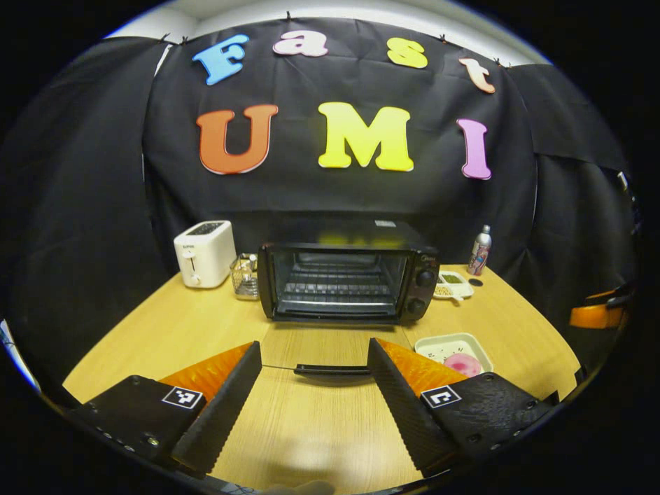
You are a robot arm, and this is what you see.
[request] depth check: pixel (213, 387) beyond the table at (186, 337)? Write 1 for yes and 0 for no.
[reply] 0
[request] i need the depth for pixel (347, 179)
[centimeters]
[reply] 70.7 cm
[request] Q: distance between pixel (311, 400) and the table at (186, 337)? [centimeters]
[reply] 27.8 cm
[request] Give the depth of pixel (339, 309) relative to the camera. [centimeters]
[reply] 42.3 cm
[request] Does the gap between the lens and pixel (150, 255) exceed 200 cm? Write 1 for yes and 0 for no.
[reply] 0
